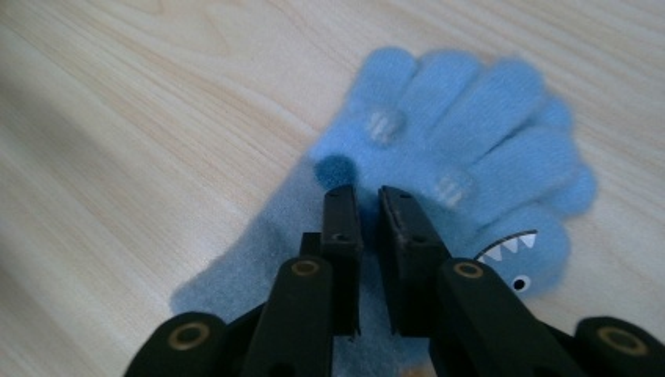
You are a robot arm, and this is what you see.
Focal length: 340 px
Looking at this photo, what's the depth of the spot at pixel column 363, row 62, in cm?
13.2 cm
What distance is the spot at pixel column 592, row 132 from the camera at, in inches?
4.5 in
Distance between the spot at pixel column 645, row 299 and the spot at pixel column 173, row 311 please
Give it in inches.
6.3 in
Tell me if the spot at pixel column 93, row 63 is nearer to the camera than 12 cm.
no
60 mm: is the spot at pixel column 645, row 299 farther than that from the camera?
yes
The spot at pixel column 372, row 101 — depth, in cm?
11.5 cm
